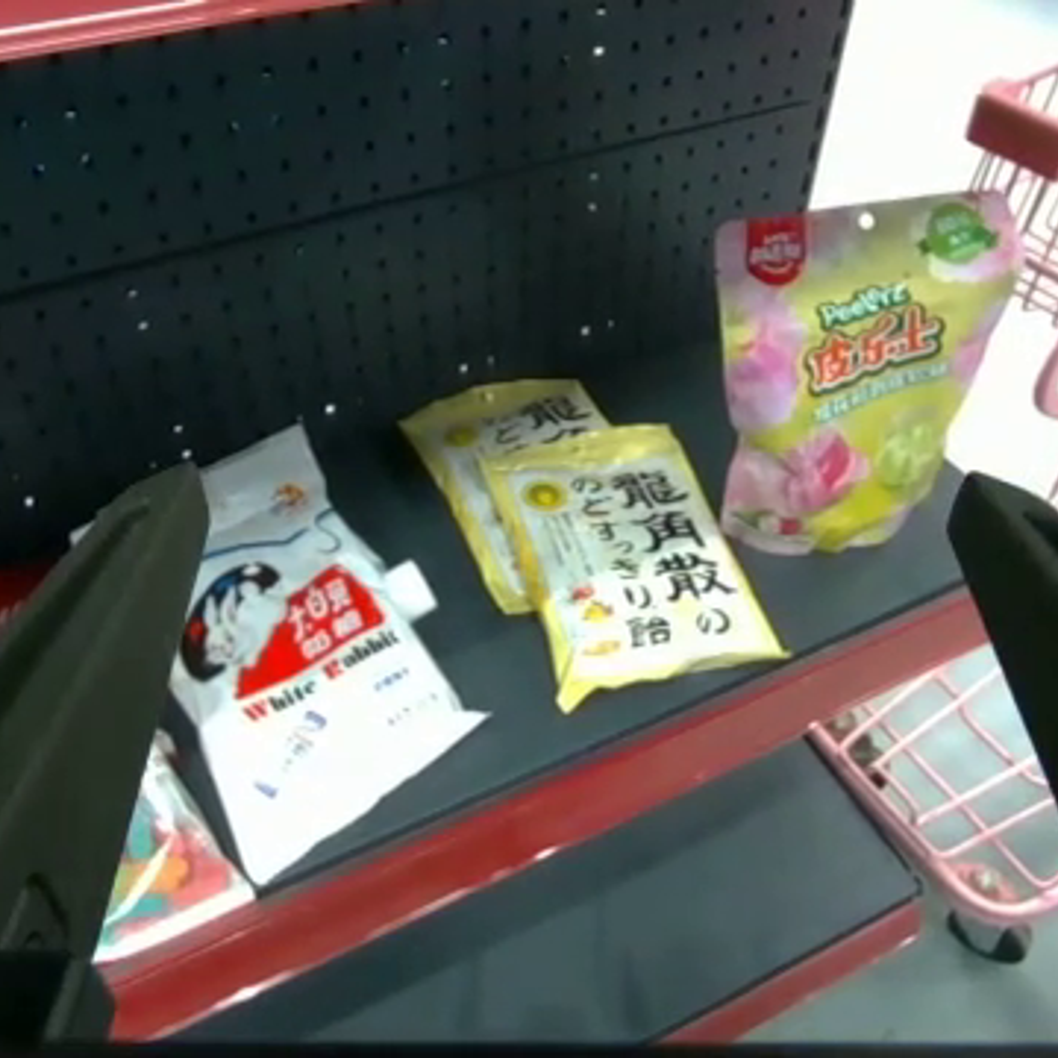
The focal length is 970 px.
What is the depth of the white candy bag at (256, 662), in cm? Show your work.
True span ≈ 12.1 cm
Opposite edges: (185, 707), (386, 580)
Span in the image = √((386 - 185)² + (707 - 580)²) = 238 px
Depth = focal length · true span / span in the image = 970 · 12.1 / 238 = 49.3 cm
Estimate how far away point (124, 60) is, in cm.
45.9
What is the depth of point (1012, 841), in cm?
100.7
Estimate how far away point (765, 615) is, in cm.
56.0
